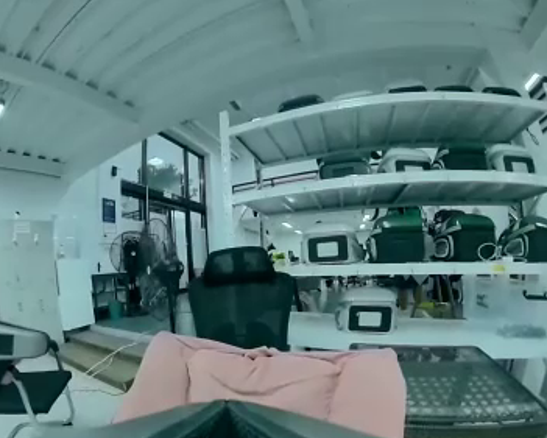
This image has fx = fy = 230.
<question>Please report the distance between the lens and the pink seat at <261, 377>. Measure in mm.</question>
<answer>447</answer>
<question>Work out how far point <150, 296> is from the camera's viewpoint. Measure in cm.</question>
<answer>397.8</answer>
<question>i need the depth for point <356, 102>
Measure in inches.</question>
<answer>49.0</answer>
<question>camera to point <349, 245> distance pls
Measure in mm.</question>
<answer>1323</answer>
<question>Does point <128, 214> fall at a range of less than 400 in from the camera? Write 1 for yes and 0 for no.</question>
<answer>1</answer>
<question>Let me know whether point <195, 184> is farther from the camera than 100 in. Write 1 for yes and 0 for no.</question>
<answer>1</answer>
